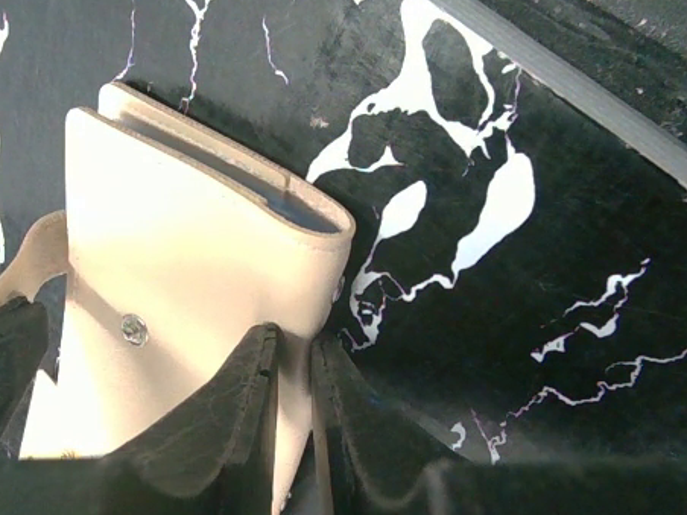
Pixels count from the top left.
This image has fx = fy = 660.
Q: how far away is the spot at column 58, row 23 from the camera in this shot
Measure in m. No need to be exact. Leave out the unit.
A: 0.17
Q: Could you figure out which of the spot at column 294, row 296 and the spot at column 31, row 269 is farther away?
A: spot at column 31, row 269
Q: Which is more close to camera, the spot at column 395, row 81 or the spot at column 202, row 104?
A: spot at column 395, row 81
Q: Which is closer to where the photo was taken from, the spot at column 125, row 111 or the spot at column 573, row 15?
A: spot at column 573, row 15
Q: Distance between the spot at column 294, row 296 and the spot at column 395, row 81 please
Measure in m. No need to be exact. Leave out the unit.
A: 0.05
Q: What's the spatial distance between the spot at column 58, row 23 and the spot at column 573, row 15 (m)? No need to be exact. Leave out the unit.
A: 0.13
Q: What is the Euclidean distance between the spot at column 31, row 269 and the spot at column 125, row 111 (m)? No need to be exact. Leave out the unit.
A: 0.05
